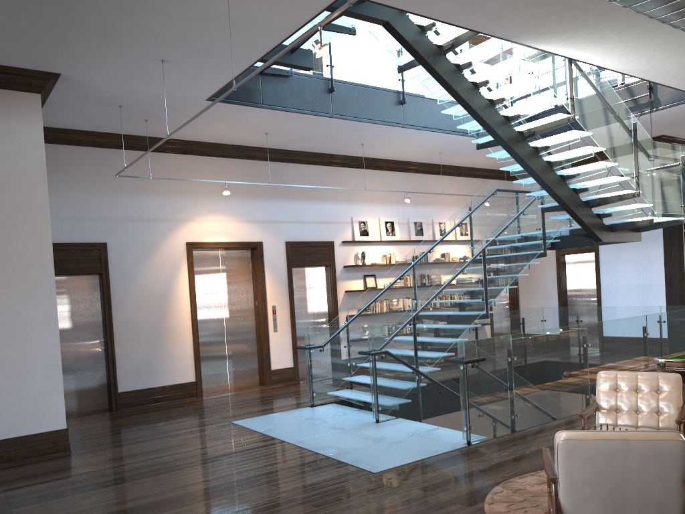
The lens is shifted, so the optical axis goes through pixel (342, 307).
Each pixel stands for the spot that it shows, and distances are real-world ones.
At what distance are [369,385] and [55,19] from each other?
19.6 ft

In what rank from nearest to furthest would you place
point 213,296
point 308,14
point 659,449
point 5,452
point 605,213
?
point 659,449
point 308,14
point 5,452
point 605,213
point 213,296

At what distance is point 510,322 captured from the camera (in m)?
11.5

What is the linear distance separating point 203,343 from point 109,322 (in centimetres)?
175

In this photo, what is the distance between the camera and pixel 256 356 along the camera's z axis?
36.9ft

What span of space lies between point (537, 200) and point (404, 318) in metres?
3.22

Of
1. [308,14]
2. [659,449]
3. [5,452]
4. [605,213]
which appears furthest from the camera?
[605,213]

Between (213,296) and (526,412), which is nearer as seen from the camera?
(526,412)

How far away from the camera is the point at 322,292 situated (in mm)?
12012

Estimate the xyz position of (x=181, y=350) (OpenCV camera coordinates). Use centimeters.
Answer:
(-275, 73, 1013)

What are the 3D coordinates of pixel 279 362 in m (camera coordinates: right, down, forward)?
(-1.18, 1.03, 11.22)

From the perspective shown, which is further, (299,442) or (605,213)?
(605,213)

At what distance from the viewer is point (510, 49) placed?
682 inches

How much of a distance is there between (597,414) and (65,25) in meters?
6.10

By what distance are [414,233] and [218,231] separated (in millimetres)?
4603

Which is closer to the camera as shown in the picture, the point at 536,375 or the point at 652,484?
the point at 652,484

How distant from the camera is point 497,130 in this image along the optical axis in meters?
7.73

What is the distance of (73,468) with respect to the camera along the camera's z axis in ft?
20.7

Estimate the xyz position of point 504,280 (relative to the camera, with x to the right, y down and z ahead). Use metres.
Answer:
(2.48, -0.41, 9.09)

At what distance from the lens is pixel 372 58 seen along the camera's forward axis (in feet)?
31.7

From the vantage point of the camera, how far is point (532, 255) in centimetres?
948

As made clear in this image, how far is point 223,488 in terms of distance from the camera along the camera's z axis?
211 inches

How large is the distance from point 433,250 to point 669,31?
4684mm
